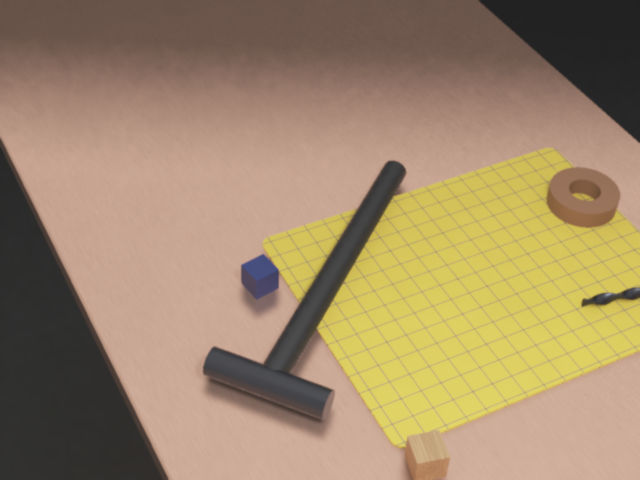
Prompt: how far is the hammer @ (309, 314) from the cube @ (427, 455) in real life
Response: 17.3 cm

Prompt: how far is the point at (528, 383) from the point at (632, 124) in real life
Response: 161.7 cm

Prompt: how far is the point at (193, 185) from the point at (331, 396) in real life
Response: 31.1 cm

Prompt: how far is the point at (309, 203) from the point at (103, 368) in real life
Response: 89.5 cm

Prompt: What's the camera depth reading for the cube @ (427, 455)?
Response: 84.3 cm

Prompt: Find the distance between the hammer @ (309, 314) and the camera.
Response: 94.7 cm

